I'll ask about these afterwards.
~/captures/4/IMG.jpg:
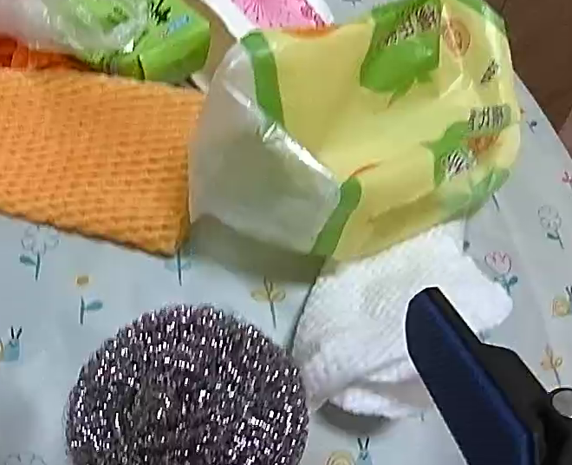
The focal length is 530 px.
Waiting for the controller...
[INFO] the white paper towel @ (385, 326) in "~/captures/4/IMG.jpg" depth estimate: 18 cm.
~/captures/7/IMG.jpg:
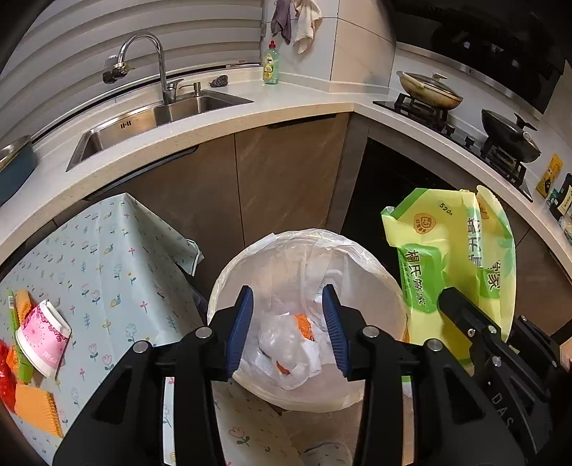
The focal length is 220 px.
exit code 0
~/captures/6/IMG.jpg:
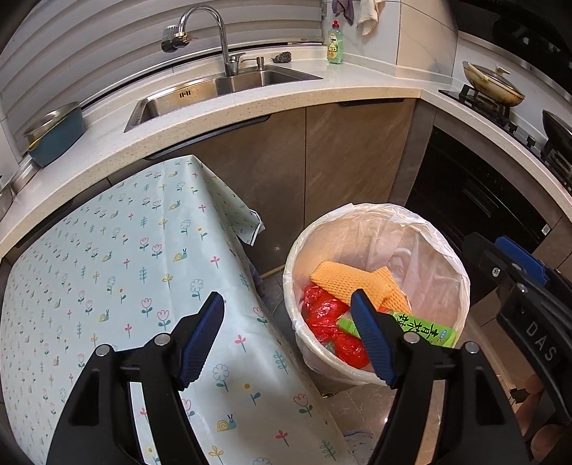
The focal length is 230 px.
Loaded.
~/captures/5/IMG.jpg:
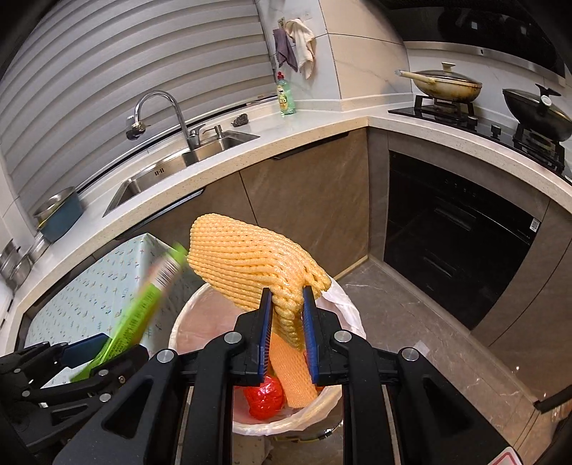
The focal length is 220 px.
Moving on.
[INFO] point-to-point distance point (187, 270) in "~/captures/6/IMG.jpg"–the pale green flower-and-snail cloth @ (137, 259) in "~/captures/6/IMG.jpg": 8 cm.
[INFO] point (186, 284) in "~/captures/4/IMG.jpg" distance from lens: 21 cm.
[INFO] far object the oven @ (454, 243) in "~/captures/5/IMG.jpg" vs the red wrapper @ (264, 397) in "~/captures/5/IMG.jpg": The oven.
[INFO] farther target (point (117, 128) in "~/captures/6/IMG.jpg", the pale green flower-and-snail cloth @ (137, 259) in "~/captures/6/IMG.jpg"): Point (117, 128) in "~/captures/6/IMG.jpg".
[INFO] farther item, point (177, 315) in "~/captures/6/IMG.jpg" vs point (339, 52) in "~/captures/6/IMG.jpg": Point (339, 52) in "~/captures/6/IMG.jpg".
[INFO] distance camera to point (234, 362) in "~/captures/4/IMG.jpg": 15 cm.
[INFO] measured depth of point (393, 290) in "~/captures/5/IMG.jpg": 100 cm.
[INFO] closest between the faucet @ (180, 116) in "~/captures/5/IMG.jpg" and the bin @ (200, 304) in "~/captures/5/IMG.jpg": The bin.
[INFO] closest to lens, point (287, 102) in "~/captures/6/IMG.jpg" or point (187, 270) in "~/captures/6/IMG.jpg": Point (187, 270) in "~/captures/6/IMG.jpg".
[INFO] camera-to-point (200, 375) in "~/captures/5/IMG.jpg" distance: 6 cm.
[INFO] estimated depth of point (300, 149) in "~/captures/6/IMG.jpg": 60 cm.
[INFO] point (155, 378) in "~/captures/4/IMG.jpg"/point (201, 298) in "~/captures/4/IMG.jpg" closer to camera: Point (155, 378) in "~/captures/4/IMG.jpg".
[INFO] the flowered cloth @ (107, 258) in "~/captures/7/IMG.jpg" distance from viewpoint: 25 cm.
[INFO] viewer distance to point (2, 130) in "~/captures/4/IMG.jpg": 21 cm.
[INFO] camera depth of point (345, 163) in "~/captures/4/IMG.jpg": 19 cm.
